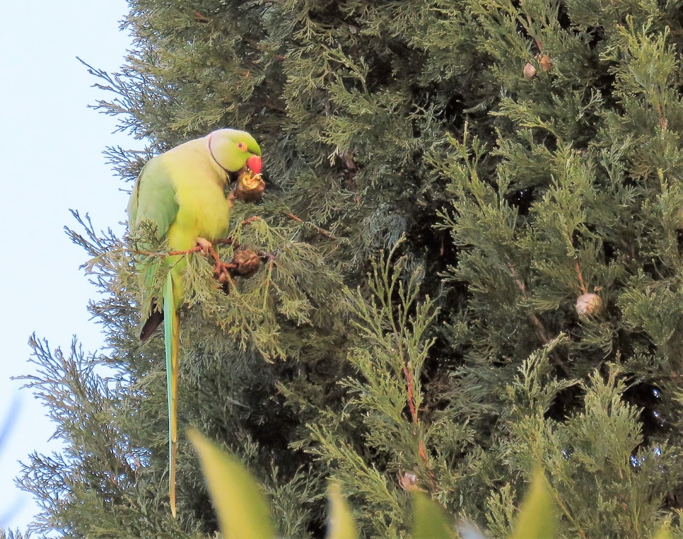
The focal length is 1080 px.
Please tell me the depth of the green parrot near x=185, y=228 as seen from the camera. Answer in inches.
About 41.5 inches.
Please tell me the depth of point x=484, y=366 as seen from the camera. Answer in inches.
About 41.7 inches.
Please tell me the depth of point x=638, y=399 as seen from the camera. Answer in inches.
About 40.1 inches.
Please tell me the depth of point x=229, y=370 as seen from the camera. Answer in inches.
About 45.9 inches.
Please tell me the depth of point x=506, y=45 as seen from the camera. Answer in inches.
About 42.2 inches.
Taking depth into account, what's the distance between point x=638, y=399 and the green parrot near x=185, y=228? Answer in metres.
About 0.462 metres.
